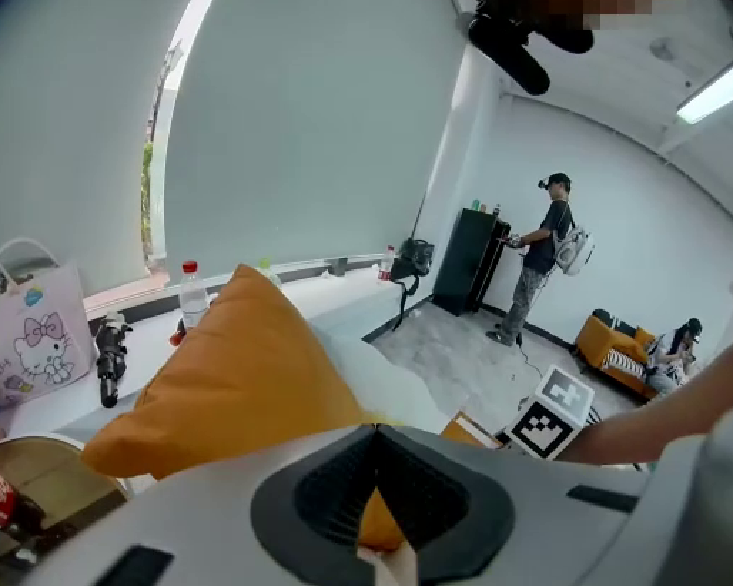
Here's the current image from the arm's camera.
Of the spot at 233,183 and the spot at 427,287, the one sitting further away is the spot at 427,287.
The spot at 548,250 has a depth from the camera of 1.4 m.
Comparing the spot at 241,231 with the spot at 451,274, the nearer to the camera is the spot at 241,231.
